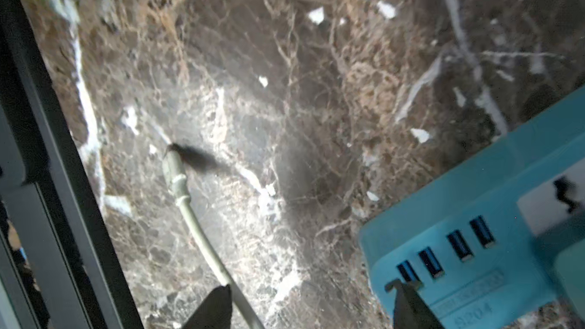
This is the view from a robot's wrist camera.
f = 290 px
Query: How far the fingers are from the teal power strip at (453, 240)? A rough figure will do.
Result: Distance is 2 inches.
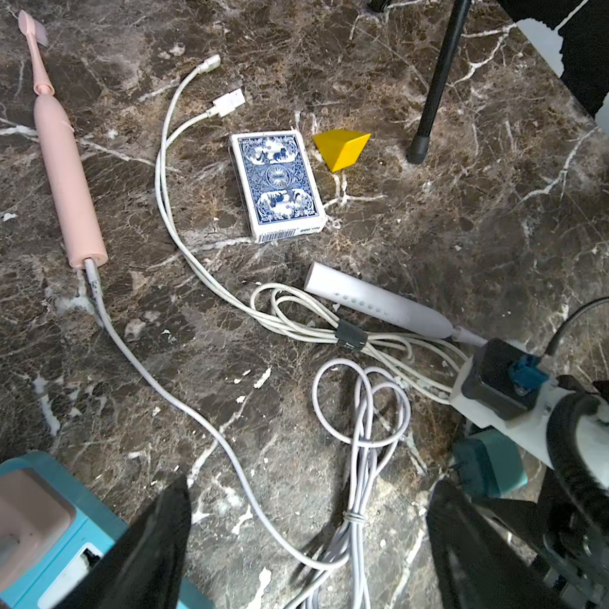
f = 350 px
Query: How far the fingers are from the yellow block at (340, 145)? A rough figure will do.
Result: Distance is 11 inches.
